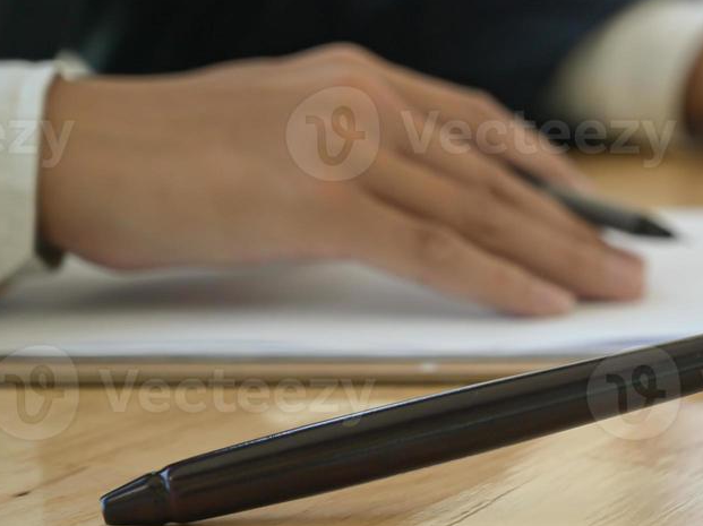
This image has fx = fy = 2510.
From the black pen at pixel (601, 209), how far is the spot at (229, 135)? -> 3.8 inches
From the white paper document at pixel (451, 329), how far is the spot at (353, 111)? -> 2.6 inches
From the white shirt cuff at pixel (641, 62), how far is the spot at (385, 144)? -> 10.6 inches
